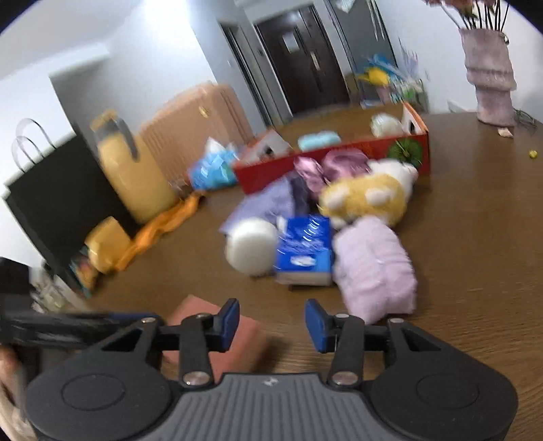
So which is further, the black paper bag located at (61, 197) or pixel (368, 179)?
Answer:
the black paper bag located at (61, 197)
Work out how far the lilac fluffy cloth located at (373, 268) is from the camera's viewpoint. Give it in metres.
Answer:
0.185 metres
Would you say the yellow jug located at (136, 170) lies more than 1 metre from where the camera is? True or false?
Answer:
false
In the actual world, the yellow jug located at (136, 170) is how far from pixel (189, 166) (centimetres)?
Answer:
17.8 centimetres
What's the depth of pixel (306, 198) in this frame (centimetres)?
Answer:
34.0 centimetres
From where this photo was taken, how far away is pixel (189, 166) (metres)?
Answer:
0.691 metres
